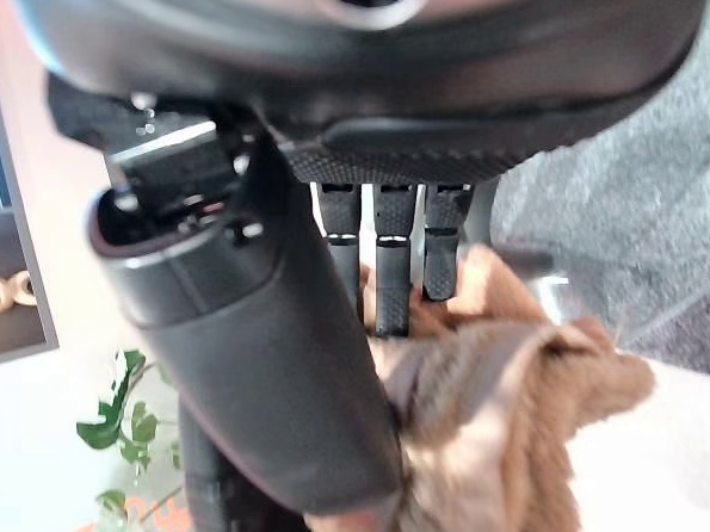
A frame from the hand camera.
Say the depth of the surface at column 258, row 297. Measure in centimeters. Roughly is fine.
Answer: 7 cm
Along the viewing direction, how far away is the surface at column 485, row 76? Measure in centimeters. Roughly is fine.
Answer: 5 cm
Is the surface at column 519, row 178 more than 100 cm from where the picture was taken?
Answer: No
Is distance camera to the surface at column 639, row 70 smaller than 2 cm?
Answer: No
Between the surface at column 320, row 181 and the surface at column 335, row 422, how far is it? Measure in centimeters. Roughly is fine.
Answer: 6 cm
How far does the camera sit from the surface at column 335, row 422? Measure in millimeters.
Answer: 85 mm
